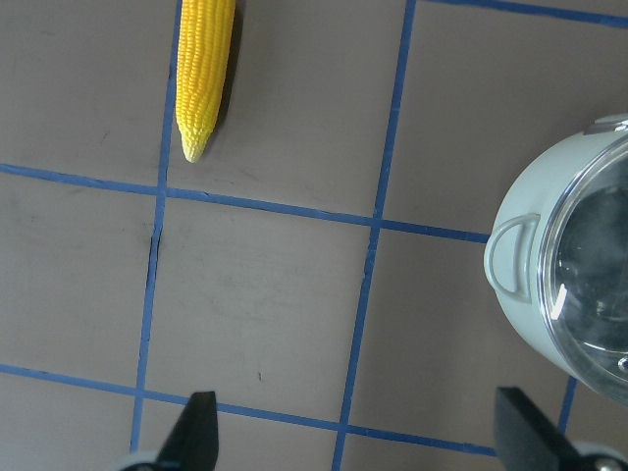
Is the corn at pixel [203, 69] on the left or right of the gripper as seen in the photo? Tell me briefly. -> Relative to the gripper, the corn at pixel [203, 69] is on the left.
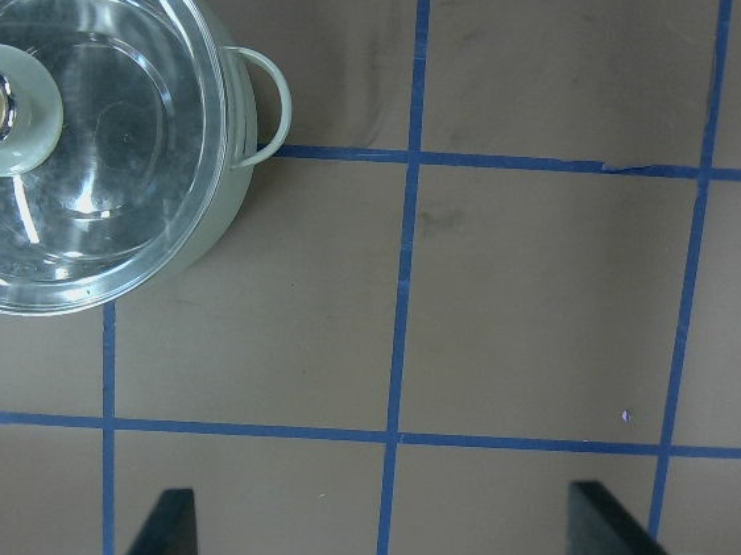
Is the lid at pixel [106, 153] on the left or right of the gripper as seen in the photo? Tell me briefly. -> Relative to the gripper, the lid at pixel [106, 153] is on the left.
